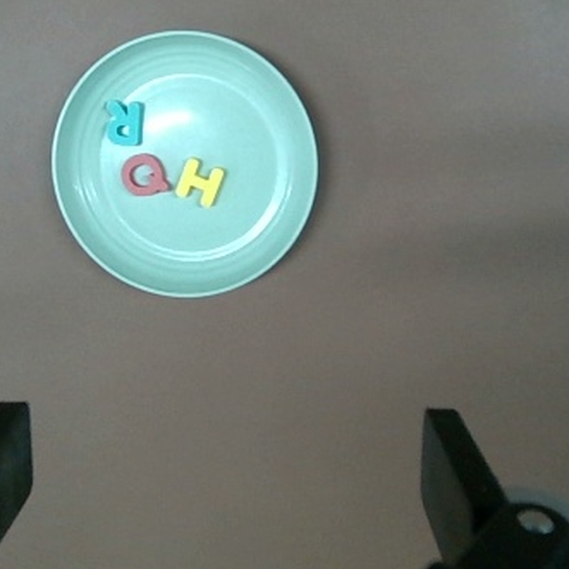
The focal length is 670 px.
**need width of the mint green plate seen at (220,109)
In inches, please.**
I'd estimate 7.9 in.

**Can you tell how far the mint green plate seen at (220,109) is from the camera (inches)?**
It's roughly 20.1 in from the lens.

